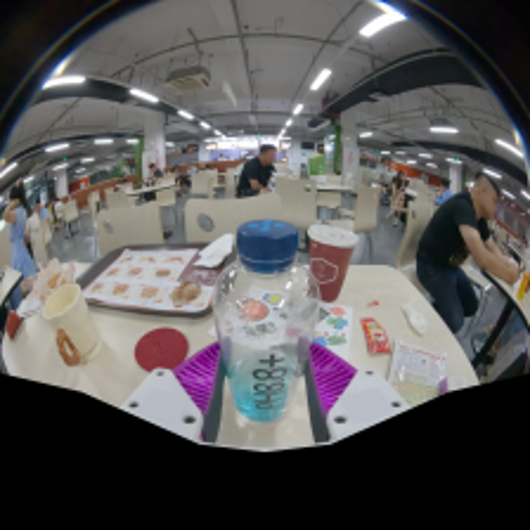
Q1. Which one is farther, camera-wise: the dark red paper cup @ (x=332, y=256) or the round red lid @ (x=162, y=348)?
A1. dark red paper cup

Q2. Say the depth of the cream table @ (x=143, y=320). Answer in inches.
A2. 12.2

